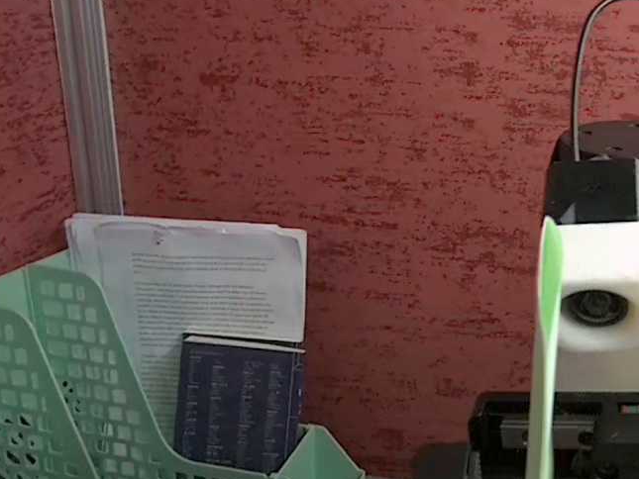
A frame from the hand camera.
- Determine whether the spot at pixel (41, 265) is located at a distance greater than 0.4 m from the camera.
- Yep
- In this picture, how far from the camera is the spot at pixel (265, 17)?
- Around 0.764 m
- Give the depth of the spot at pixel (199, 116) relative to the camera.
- Around 0.828 m
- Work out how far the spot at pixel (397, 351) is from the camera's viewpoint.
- Around 0.836 m
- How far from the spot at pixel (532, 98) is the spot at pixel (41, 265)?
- Around 0.513 m
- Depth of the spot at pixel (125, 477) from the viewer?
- Around 0.827 m
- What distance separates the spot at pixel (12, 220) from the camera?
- Around 0.802 m
